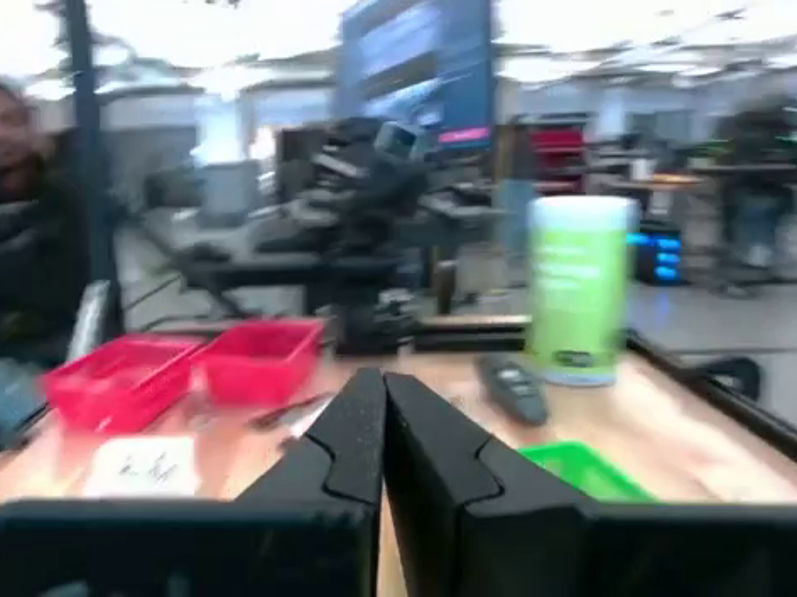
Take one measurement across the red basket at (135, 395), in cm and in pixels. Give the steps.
Physical span ~ 14.6 cm
Edges: (63, 417), (191, 353)
Span in pixels = sqrt((191 - 63)**2 + (417 - 353)**2) = 143 px
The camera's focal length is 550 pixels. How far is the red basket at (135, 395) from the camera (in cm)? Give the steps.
Distance = focal length * physical span / span in pixels = 550 * 14.6 / 143 = 56.2 cm
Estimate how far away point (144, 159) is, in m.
4.63
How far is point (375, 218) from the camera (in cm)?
65.3
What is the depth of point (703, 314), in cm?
379.3
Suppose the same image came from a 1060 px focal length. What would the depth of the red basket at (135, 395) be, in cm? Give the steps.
Distance = focal length * physical span / span in pixels = 1060 * 14.6 / 143 = 108.2 cm
